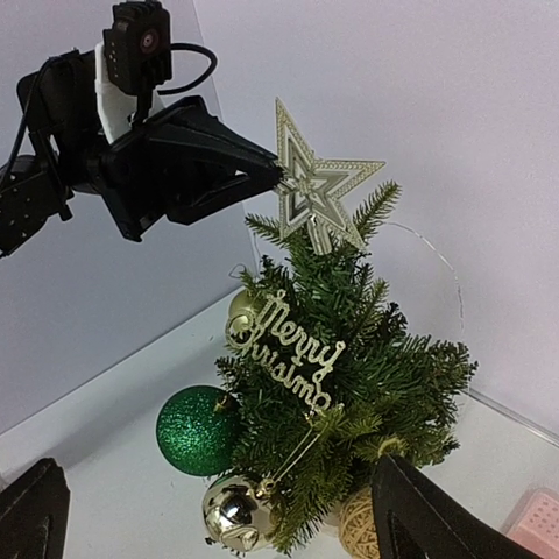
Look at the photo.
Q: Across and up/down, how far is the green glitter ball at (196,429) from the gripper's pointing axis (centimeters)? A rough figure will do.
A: Move 2 cm to the left and 14 cm down.
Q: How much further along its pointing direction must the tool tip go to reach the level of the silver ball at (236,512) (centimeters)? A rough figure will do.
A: 7 cm ahead.
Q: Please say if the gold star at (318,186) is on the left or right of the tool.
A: Right, no doubt.
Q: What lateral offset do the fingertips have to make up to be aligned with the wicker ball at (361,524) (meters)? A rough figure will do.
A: Best guess: 0.08 m to the right.
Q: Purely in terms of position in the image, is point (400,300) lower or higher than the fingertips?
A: Point (400,300) is higher in the image.
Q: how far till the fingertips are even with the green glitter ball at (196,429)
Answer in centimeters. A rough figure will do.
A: Around 15 cm forward.
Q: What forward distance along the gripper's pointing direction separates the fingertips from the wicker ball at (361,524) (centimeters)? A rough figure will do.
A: Roughly 5 cm ahead of the tips.
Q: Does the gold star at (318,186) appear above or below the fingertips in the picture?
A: In the picture, the gold star at (318,186) is above the fingertips.
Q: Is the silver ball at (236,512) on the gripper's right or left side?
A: That's right.
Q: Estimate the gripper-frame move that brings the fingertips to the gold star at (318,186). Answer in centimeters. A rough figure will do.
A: The TCP reaches the gold star at (318,186) after a tool-frame translation of 5 cm to the right, 4 cm up and 14 cm forward.
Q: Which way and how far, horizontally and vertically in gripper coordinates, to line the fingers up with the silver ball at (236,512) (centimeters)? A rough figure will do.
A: The sideways and vertical offset from the gripper's axis to the silver ball at (236,512) is 1 cm to the right and 14 cm down.
